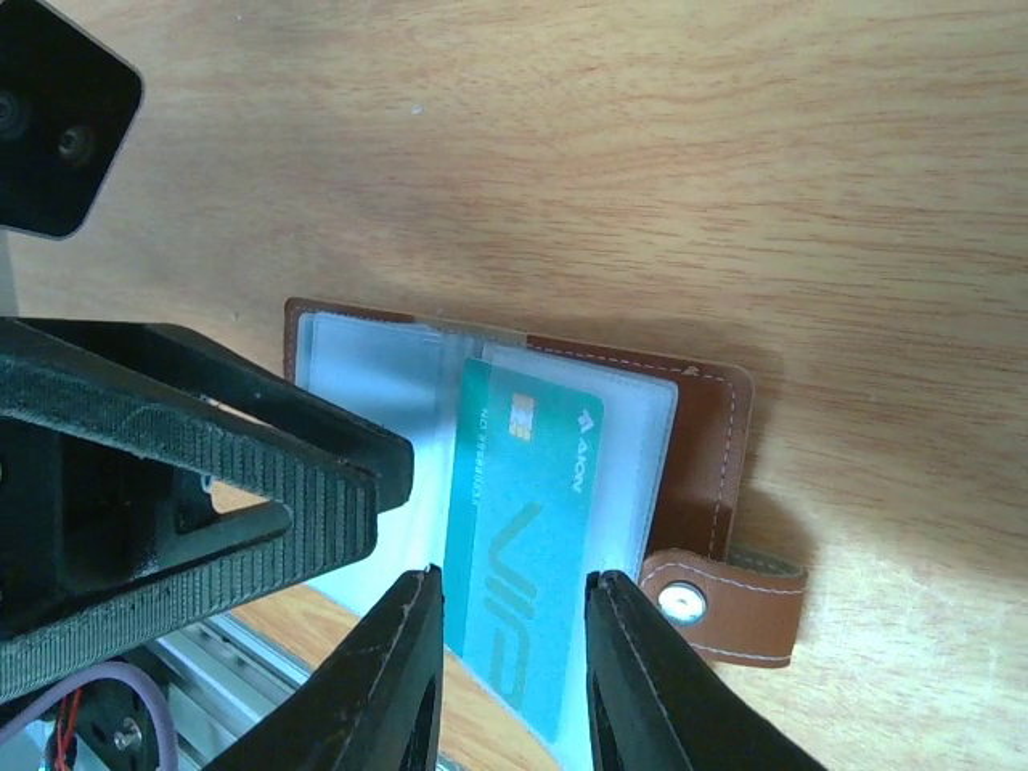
Camera-frame coordinates of the teal card (x right, y down, z forward), in cm?
Answer:
[0.5, 1.3, 15.3]
